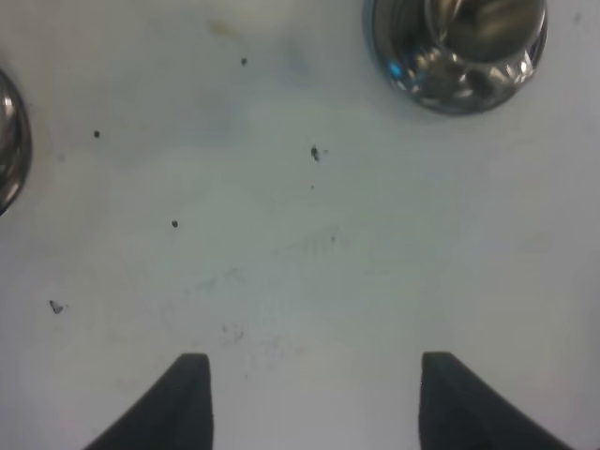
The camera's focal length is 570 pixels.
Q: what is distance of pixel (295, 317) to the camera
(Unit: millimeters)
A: 334
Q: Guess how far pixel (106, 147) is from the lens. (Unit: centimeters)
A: 31.0
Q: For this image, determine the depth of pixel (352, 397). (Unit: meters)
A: 0.344
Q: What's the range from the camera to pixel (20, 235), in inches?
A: 12.2
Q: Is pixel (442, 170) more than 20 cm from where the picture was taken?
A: yes
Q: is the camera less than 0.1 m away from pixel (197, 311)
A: no
